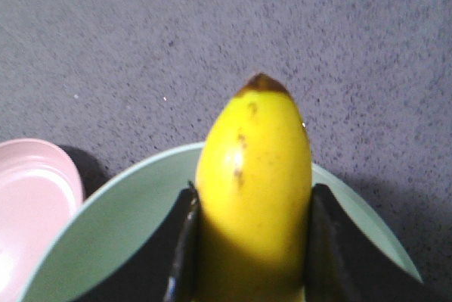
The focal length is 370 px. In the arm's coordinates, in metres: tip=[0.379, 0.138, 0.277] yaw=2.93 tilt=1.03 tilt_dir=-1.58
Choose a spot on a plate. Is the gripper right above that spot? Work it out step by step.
Plate: pixel (123, 213)
Where the gripper would land: (241, 213)
Gap right in the picture ≈ -0.099 m
Gap up in the picture ≈ 0.042 m
Picture right, in the arm's axes = (cos(yaw), sin(yaw)) = (cos(2.93), sin(2.93)) = (-0.978, 0.210)
Picture up, in the arm's axes = (-sin(yaw), cos(yaw)) = (-0.210, -0.978)
Move = gap right * picture right + gap up * picture up = -0.099 * (-0.978, 0.210) + 0.042 * (-0.210, -0.978) = (0.088, -0.062) m
New position = tip + move = (0.379, 0.138) + (0.088, -0.062) = (0.467, 0.076) m
Distance to move = sqrt(0.088^2 + (-0.062)^2) = 0.108 m
Lined up (within 0.02 m)? 0.108 >= 0.02, so no
